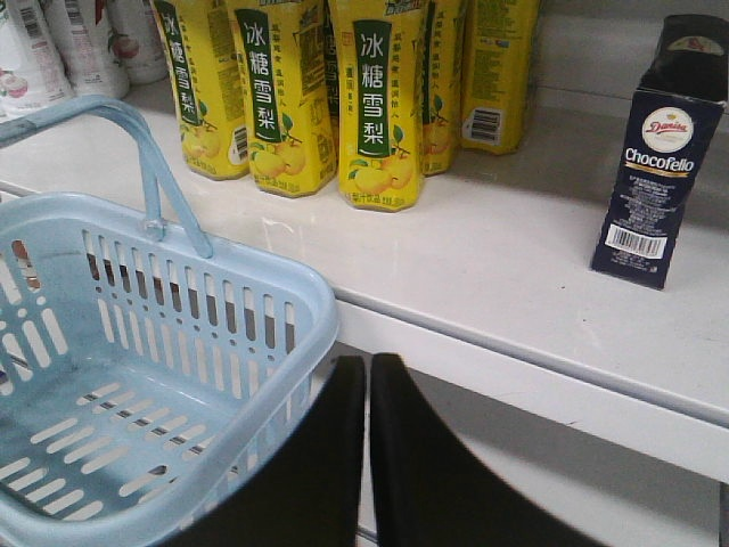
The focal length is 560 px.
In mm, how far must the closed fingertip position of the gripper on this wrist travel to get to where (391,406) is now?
30

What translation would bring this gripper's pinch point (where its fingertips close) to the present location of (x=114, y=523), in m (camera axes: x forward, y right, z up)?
(0.093, -0.095, -0.072)

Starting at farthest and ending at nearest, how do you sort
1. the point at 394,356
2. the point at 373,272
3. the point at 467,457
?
the point at 373,272, the point at 394,356, the point at 467,457

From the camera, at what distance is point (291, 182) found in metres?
0.433

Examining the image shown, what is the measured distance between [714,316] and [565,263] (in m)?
0.088

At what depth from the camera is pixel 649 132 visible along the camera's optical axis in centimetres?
29.4

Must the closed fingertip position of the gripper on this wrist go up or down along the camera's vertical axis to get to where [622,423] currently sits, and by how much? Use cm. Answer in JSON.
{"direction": "down", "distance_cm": 5.7}

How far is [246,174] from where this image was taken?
1.566ft

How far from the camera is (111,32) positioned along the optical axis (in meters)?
0.609

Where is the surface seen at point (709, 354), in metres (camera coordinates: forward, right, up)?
(0.302, 0.186, -0.054)

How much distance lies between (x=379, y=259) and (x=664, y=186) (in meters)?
0.175

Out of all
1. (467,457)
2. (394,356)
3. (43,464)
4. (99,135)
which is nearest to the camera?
(467,457)

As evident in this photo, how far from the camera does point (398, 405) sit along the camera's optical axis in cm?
9.2

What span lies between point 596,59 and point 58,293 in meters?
0.518

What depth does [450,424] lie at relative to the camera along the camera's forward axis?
24.89 inches

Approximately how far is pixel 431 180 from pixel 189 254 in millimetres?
201

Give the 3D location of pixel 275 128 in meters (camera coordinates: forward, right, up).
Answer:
(0.412, -0.065, 0.094)

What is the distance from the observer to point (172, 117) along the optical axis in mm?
584

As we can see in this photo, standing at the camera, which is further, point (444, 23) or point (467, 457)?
point (444, 23)

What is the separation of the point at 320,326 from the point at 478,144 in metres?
0.255

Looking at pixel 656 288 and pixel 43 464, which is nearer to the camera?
pixel 656 288

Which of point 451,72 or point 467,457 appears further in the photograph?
point 451,72

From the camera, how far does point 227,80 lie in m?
0.428

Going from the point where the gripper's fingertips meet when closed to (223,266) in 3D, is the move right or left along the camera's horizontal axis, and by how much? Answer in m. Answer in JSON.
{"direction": "left", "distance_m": 0.095}

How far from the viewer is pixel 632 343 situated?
0.311 m

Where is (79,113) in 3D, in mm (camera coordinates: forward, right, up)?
(300, -152, 76)

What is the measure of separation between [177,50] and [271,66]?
0.276 feet
